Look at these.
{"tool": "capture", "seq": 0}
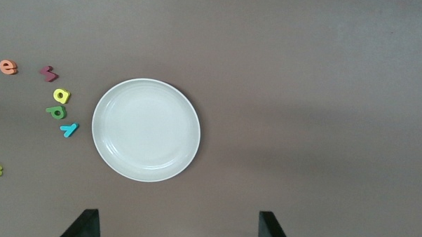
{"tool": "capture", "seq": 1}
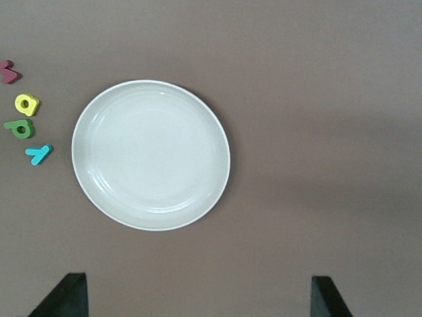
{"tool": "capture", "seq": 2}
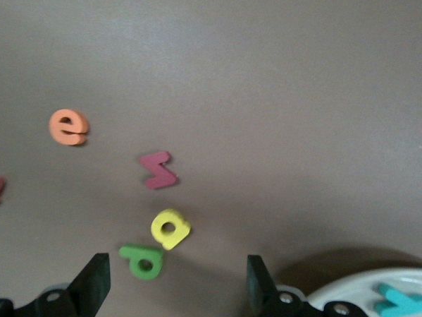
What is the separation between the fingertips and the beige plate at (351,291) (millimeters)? 129
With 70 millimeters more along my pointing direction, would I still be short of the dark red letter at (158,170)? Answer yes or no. No
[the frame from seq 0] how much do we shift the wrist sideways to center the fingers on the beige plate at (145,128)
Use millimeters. left by 88
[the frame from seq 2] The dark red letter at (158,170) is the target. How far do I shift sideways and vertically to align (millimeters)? left by 18, up by 52
